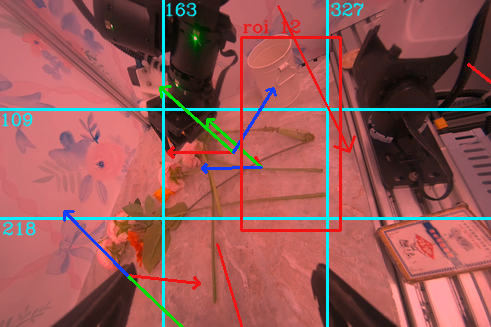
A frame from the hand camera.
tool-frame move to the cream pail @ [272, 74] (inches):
4.2 to the right; 3.1 up; 14.2 forward
